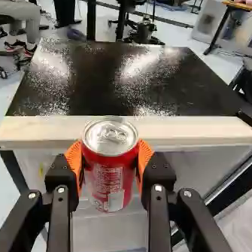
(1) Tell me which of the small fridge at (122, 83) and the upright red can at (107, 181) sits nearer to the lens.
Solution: The nearer one is the upright red can.
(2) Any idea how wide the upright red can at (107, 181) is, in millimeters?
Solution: Best guess: 46 mm.
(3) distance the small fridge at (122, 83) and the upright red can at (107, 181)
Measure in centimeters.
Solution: roughly 25.3 cm
